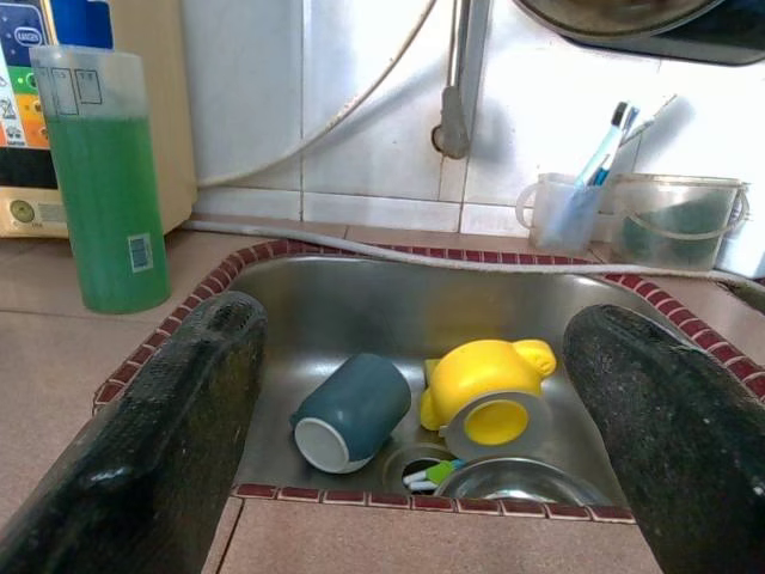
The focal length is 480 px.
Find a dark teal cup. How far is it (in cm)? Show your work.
Location: (353, 410)
Edge pixels: (306, 460), (399, 371)
Size in the image = √((399 − 306)² + (460 − 371)²) = 129 px
Physical size ≈ 11.5 cm
Depth = focal length × physical size ÷ size in the image = 480 × 11.5 ÷ 129 = 42.8 cm
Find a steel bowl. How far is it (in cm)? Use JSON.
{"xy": [514, 482], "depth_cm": 39.1}
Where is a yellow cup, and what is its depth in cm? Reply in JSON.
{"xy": [483, 389], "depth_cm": 42.3}
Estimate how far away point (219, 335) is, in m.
0.080
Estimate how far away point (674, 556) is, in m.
0.068
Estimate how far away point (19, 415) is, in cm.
24.1
